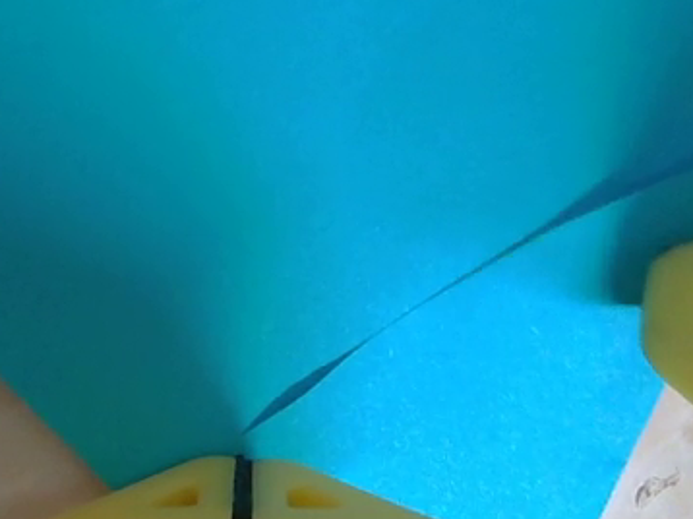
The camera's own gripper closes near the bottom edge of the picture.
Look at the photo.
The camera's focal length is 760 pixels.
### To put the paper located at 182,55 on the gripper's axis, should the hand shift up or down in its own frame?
You'd move up.

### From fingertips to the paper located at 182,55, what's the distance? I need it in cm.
The gap is 5.4 centimeters.

